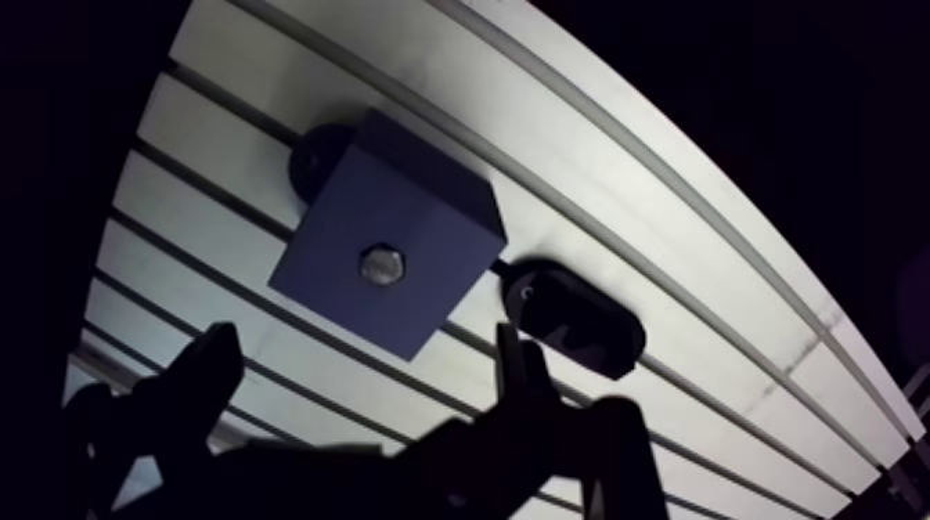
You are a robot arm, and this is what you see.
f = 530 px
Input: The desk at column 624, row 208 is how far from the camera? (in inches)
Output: Roughly 11.2 in.
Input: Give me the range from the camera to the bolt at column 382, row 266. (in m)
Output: Roughly 0.217 m.
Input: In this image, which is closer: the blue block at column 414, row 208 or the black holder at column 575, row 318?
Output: The closer one is the blue block.
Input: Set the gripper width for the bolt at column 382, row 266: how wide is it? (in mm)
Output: 18 mm or so.
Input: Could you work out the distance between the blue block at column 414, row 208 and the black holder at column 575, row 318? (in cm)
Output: My estimate is 12.4 cm.
